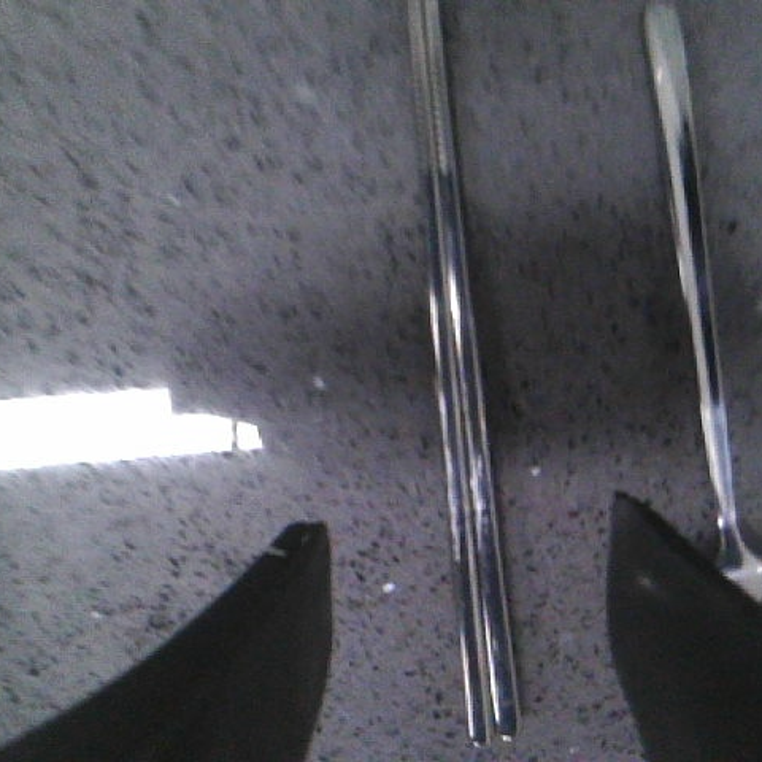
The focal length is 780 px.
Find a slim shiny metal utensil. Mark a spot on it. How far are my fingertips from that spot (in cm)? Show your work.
Where the fingertips would meet: pixel (480, 577), depth: about 11.7 cm
Slim shiny metal utensil: pixel (484, 626), depth: about 19.9 cm
Forward = object depth - fingertip depth = 19.9 - 11.7 = 8.2 cm
Right of the fingertips: about 0.3 cm
Down from the fingertips: about 3.5 cm
Total distance = sqrt(forward^2 + right^2 + down^2) = sqrt(8.2^2 + 0.3^2 + 3.5^2) = 8.9 cm
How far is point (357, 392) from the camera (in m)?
0.186
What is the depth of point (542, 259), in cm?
18.8
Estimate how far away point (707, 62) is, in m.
0.187
